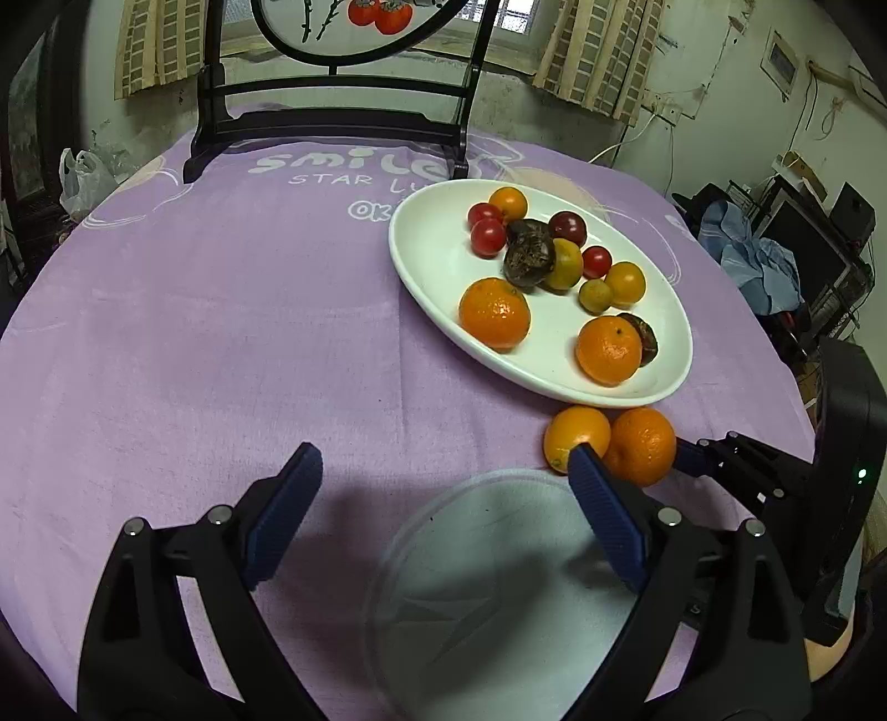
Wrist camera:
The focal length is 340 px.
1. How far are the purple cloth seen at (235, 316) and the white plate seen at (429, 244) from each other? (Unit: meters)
The direct distance between the purple cloth seen at (235, 316) and the white plate seen at (429, 244) works out to 0.152 meters.
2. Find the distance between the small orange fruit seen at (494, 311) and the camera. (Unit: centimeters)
The small orange fruit seen at (494, 311) sits 18.5 centimeters from the camera.
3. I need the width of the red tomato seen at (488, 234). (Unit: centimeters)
The red tomato seen at (488, 234) measures 2.8 centimeters across.
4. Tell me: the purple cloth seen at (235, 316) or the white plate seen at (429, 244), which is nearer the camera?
Of the purple cloth seen at (235, 316) and the white plate seen at (429, 244), the shallower in depth is the purple cloth.
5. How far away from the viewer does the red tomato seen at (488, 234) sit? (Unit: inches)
The red tomato seen at (488, 234) appears at a camera distance of 9.9 inches.
